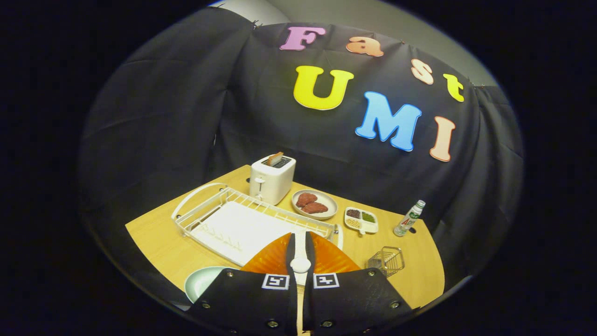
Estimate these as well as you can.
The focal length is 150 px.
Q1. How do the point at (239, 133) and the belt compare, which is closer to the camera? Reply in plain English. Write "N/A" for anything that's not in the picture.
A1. N/A

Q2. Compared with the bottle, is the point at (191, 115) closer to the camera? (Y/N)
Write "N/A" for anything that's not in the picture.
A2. N

